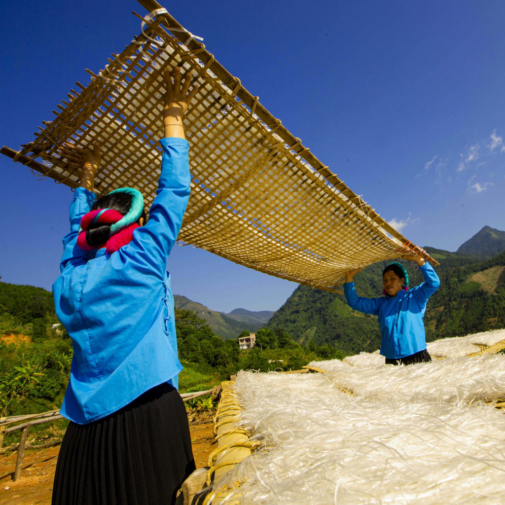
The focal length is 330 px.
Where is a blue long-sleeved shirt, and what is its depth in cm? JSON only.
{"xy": [123, 301], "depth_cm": 102.9}
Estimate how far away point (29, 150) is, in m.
1.665
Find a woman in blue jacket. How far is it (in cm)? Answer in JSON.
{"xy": [398, 311], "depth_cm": 239.6}
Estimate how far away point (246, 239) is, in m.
2.358
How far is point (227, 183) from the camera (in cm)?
199.1
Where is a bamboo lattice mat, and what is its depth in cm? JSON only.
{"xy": [227, 164], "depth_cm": 191.2}
